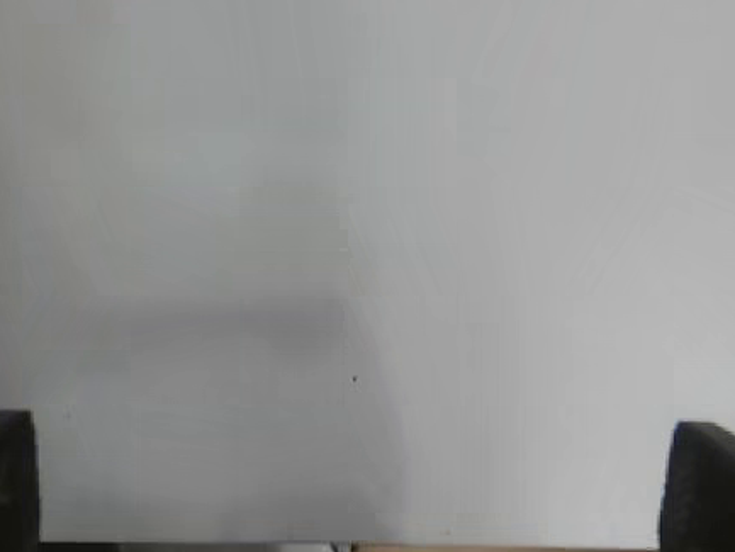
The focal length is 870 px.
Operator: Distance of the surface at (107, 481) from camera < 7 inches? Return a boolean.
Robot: false
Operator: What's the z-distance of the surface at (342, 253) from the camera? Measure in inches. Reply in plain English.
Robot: The distance between the lens and the surface at (342, 253) is 11.4 inches.
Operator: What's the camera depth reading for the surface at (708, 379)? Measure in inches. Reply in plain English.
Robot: The depth of the surface at (708, 379) is 11.8 inches.
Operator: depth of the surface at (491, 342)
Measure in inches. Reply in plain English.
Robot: In this image, the depth of the surface at (491, 342) is roughly 11.7 inches.
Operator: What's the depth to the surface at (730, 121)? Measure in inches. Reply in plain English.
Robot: From where the picture was taken, the surface at (730, 121) is about 11.2 inches away.
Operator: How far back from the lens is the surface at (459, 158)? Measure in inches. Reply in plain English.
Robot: Looking through the camera, the surface at (459, 158) is about 11.2 inches away.
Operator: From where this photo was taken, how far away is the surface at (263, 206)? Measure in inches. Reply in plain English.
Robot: The range from the camera to the surface at (263, 206) is 11.4 inches.
